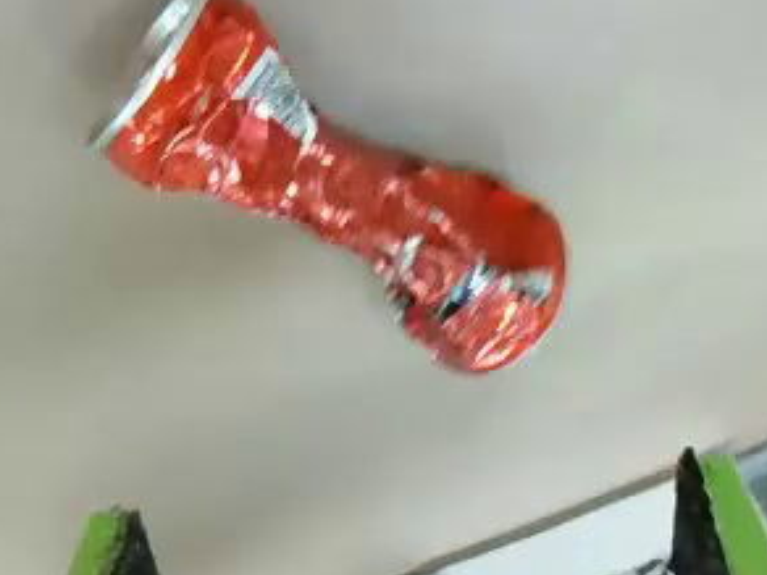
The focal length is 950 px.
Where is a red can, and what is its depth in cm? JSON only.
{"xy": [329, 174], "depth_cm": 22.1}
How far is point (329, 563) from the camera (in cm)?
30.9
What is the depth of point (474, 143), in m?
0.271
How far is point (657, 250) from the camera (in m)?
0.293
